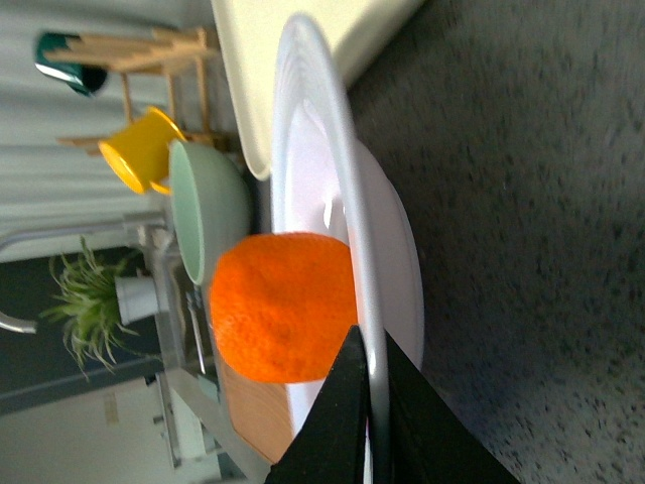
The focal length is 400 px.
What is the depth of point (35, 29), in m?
0.571
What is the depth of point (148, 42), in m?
0.438
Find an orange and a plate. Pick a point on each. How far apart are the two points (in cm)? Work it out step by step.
Orange: at (283, 299), depth ≈ 15.3 cm
Plate: at (353, 214), depth ≈ 8.1 cm
Offset in the image plane ≈ 3.4 cm
Depth offset = 15.3 - 8.1 = 7.2 cm
Straight-line distance = √(offset in the image plane² + depth offset²) = √(3.4² + 7.2²) = 8.0 cm
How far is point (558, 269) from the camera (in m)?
0.125
